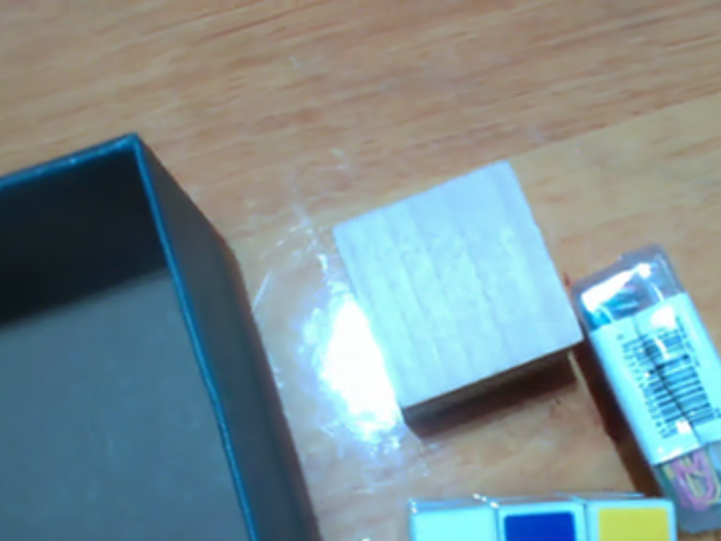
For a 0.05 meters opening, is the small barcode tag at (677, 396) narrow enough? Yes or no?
Yes.

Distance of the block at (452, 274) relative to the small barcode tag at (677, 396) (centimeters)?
About 6.1 centimeters apart.

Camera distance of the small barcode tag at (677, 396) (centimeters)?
The depth is 21.6 centimeters.

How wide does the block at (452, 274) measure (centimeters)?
Around 4.7 centimeters across.

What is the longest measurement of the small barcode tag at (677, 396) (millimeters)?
35 millimeters, roughly.

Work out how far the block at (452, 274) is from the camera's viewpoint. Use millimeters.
Around 226 millimeters.

